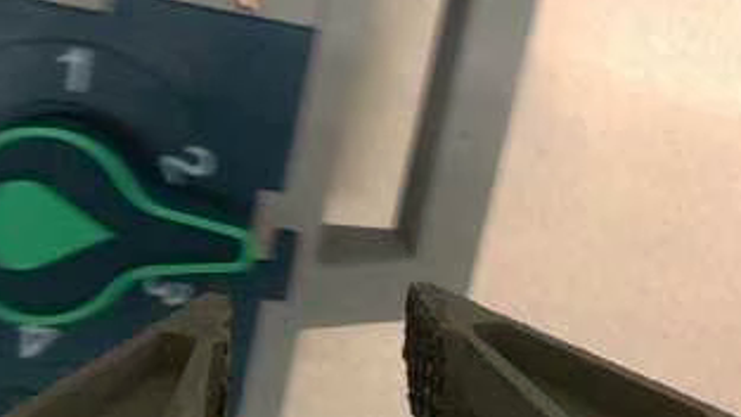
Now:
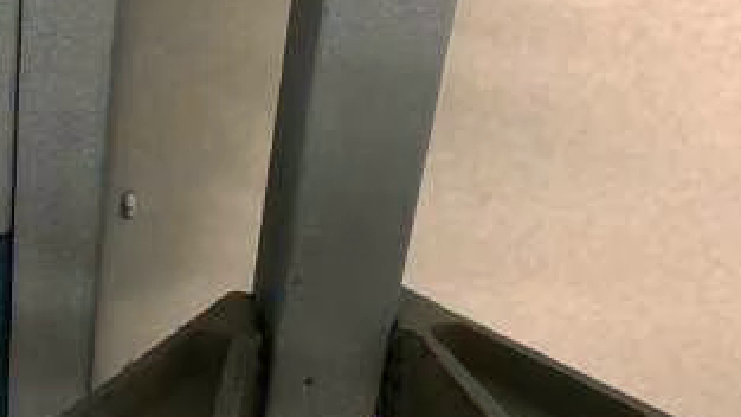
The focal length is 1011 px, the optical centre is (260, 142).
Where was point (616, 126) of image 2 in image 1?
[639, 115]
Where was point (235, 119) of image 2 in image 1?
[401, 82]
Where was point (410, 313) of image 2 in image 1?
on the gripper
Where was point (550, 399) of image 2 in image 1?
on the gripper
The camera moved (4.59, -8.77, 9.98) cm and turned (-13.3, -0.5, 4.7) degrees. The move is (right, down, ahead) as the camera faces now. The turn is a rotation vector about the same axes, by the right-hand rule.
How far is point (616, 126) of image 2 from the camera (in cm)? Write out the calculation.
Match in image 1: (639, 115)
Lens distortion: small
Without the rotation = (639, 115) rotated by (13.3, 0.5, -4.7) degrees = (650, -159)
Shift in y = -159 - 126 = -285 px
Pixels from centre = -159 - 142 = -301 px
Depth = (focal length * move down - pixels from centre * move ahead) / shift = (1011 * (-8.77) - (-301) * 9.98) / (-285) = (-8866.47 - (-3003.98)) / (-285) = -5862.49 / (-285) = 20.6 cm
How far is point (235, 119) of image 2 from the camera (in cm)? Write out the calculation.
Match in image 1: (401, 82)
Lens distortion: small
Without the rotation = (401, 82) rotated by (13.3, 0.5, -4.7) degrees = (401, -174)
Shift in y = -174 - 119 = -293 px
Pixels from centre = -174 - 142 = -316 px
Depth = (focal length * move down - pixels from centre * move ahead) / shift = (1011 * (-8.77) - (-316) * 9.98) / (-293) = (-8866.47 - (-3153.68)) / (-293) = -5712.79 / (-293) = 19.5 cm
